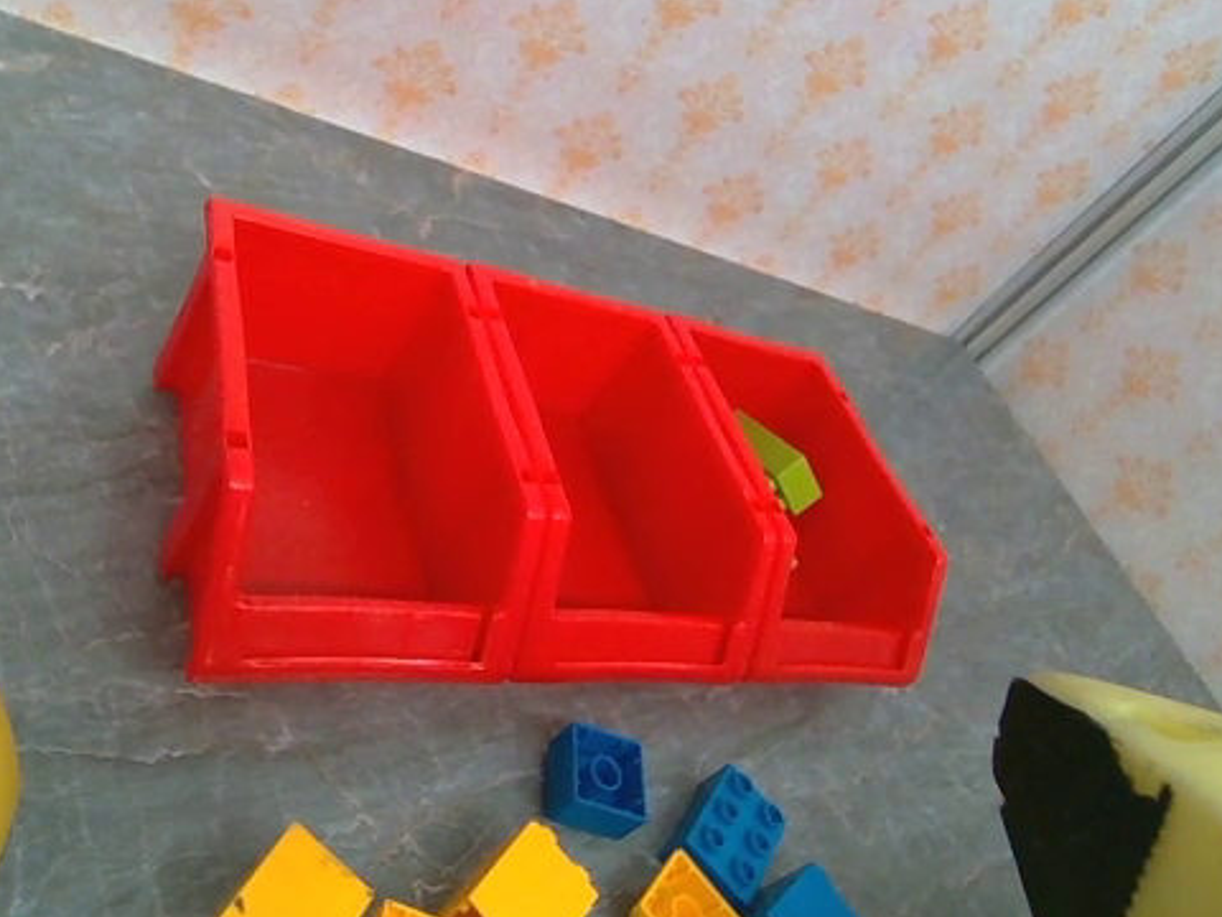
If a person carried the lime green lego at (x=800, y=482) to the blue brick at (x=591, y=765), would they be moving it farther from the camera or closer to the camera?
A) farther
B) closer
B
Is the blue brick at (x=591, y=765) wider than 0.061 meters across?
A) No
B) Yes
A
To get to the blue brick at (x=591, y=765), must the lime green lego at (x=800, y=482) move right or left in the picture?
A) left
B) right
A
